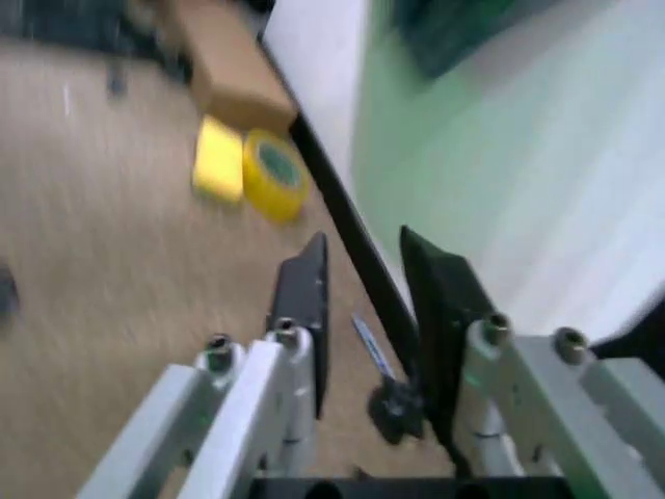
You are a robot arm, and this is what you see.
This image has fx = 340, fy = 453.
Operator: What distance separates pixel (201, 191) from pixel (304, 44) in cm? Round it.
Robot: Best guess: 38 centimeters.
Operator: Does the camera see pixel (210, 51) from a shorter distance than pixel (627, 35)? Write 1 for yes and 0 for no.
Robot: 0
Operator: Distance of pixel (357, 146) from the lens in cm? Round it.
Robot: Close to 62 centimeters.
